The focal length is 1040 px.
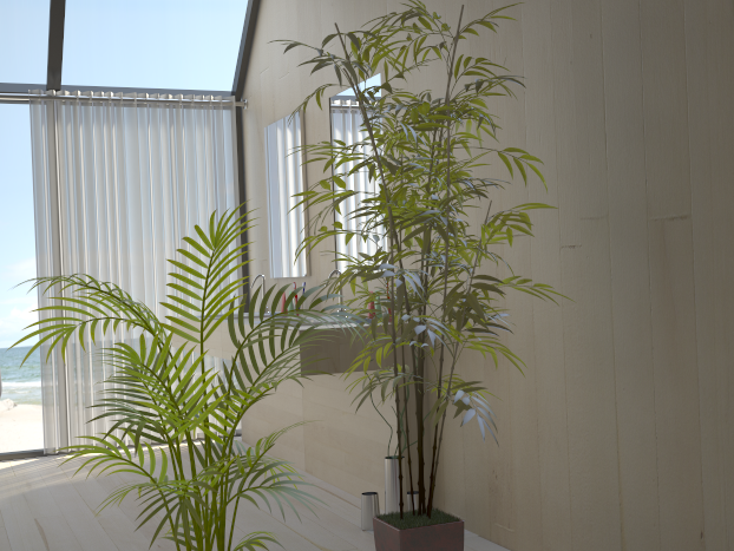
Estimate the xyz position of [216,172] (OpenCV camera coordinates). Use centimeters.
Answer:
(-92, -63, 645)

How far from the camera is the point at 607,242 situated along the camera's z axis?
3.00 meters

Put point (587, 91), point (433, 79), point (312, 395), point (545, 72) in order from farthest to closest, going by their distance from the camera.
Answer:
point (312, 395), point (433, 79), point (545, 72), point (587, 91)

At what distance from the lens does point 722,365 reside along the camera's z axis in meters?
2.56

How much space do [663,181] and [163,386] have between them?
1.40 metres

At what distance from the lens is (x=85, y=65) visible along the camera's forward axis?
16.1 m

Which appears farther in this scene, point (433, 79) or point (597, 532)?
point (433, 79)

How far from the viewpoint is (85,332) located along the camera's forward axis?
6105 millimetres

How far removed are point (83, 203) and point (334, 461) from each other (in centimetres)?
233

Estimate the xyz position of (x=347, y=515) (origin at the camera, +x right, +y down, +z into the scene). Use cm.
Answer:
(-8, 97, 426)

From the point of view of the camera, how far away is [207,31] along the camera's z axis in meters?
16.4

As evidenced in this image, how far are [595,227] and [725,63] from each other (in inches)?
27.1

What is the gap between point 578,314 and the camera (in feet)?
10.3

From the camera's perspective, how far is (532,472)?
3.44 meters

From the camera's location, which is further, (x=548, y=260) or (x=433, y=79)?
(x=433, y=79)

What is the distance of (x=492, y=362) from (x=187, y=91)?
3527 mm

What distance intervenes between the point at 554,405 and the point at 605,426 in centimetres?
28

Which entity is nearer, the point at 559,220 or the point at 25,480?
the point at 559,220

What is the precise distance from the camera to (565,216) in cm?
320

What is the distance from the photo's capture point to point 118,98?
618cm

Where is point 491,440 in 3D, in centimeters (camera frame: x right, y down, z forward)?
(44, 59, 370)

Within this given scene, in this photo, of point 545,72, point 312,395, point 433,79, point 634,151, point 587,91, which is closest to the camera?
point 634,151

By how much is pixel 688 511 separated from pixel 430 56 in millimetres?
2082
